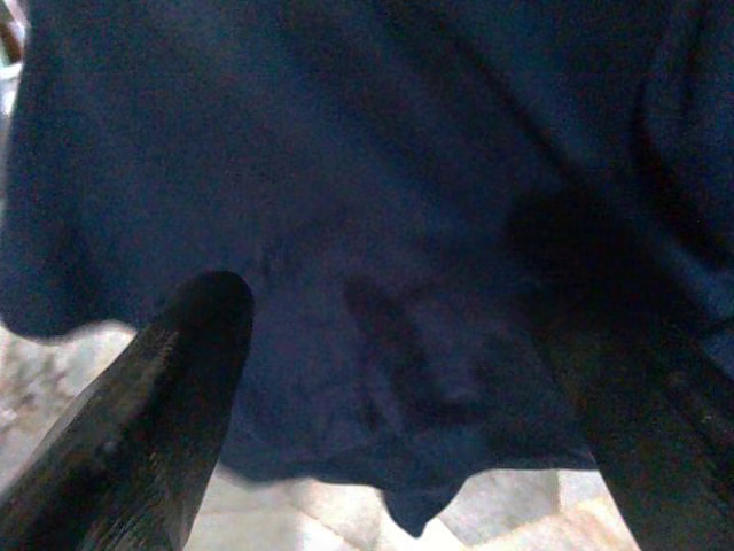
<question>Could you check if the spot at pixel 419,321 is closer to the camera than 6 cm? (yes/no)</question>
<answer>no</answer>
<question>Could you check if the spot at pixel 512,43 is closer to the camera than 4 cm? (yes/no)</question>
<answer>no</answer>
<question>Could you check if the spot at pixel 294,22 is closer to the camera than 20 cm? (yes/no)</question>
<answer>yes</answer>
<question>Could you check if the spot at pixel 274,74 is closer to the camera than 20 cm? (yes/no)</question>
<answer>yes</answer>
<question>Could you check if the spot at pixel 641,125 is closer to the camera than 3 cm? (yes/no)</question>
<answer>no</answer>
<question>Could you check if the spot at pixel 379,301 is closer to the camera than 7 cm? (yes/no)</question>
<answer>no</answer>
